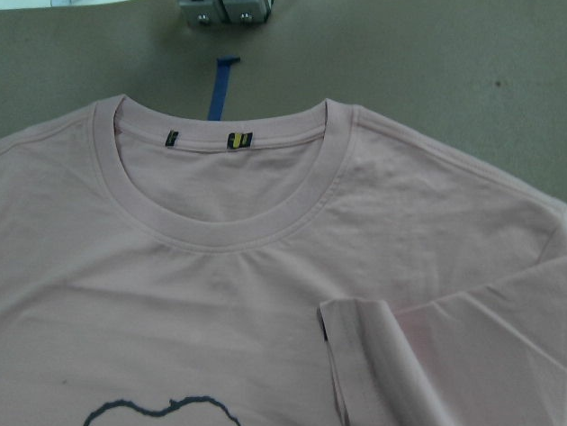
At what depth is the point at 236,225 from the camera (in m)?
0.267

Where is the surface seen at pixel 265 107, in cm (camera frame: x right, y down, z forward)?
(-1.2, -7.3, 29.0)

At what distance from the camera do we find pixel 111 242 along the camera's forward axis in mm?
279

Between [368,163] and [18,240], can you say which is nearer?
[368,163]

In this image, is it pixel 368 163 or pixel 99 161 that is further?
pixel 99 161

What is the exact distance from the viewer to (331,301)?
24.2 cm

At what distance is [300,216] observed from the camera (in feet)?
0.858

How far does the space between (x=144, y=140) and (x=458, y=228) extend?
0.218 m

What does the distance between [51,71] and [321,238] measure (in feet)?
0.850

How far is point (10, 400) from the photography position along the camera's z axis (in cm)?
25.7

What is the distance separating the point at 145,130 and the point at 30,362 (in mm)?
170

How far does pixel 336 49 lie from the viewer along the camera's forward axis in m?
0.294

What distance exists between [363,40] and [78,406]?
0.986ft

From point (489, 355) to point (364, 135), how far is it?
0.479 feet

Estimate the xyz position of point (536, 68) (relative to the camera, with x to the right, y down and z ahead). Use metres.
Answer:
(0.161, -0.092, 0.263)

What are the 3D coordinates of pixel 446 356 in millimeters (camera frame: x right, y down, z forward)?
(87, 77, 223)

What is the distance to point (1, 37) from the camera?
35.6 cm

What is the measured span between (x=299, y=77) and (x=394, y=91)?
6.6 cm

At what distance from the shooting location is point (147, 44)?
1.064 ft

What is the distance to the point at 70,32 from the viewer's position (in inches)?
13.50

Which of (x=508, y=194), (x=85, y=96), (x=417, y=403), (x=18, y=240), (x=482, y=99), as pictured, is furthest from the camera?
(x=85, y=96)

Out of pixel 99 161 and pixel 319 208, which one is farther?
pixel 99 161

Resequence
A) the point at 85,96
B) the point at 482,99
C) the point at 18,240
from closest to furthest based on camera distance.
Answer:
the point at 482,99, the point at 18,240, the point at 85,96
